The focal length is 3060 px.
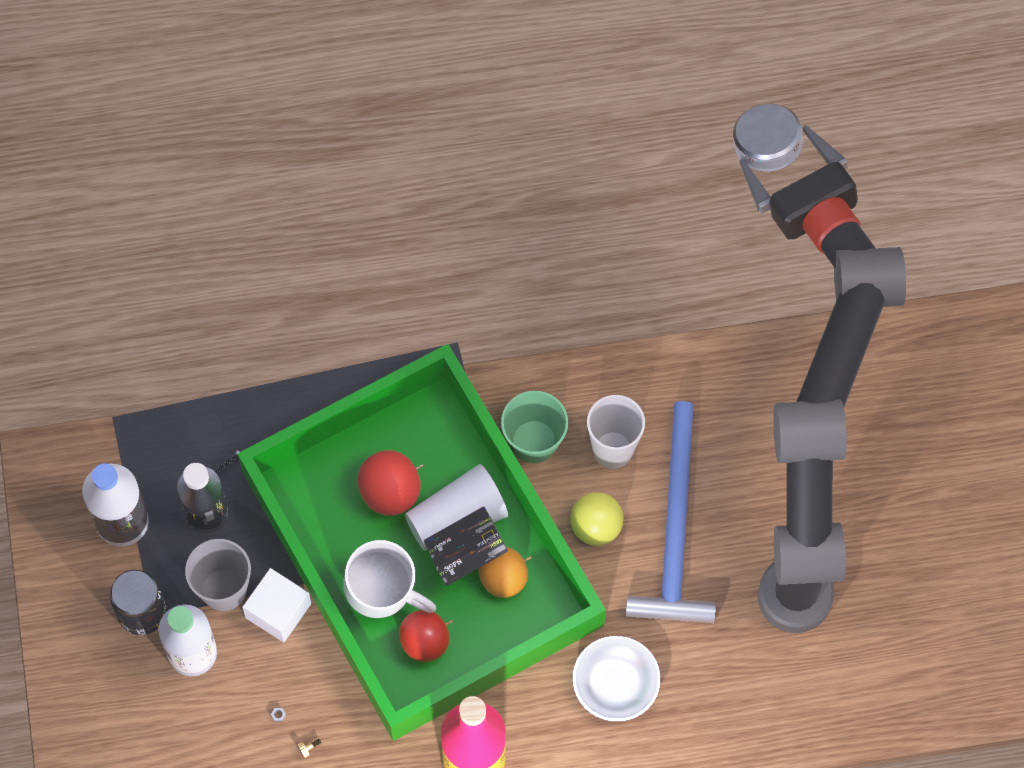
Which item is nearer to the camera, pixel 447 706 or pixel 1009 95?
pixel 447 706

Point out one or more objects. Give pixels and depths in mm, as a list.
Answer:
- can (768, 137): 3794 mm
- bottle (115, 504): 3720 mm

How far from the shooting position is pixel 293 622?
3.793 m

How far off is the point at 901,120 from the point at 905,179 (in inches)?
4.00

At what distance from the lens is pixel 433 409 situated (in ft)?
12.834

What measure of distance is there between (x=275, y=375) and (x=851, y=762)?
129.4cm

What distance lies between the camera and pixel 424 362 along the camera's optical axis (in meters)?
3.857

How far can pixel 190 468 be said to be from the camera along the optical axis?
12.214 feet

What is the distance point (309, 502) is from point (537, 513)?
29.9 centimetres

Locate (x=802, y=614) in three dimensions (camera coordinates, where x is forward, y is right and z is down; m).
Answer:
(3.789, 0.360, 0.286)

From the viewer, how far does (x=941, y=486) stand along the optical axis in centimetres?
388.4

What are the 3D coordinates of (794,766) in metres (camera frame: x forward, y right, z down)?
(3.759, 0.347, 0.470)

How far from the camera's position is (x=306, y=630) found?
3.815 metres

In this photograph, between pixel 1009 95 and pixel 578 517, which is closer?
pixel 578 517

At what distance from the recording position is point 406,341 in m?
4.697

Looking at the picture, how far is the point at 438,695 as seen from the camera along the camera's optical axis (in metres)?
3.710

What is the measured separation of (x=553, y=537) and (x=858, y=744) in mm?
454

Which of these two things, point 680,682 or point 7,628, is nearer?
point 680,682
